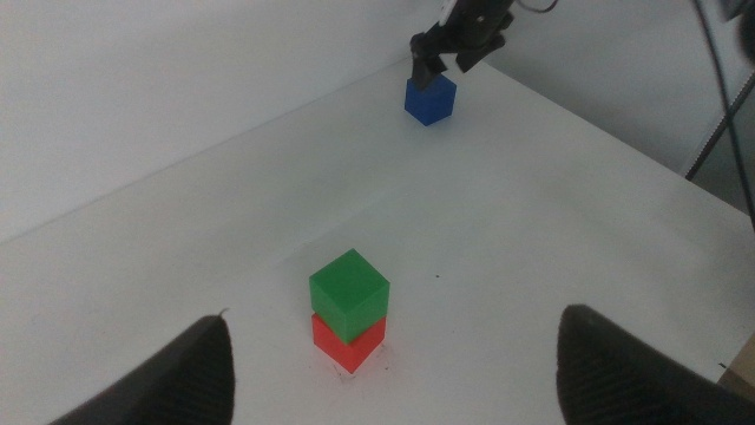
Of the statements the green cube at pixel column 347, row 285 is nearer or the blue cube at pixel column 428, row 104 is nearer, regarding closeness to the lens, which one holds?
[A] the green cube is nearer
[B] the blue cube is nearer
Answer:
[A] the green cube is nearer
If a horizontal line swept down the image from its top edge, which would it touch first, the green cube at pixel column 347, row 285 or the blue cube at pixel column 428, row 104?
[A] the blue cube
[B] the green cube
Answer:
[A] the blue cube
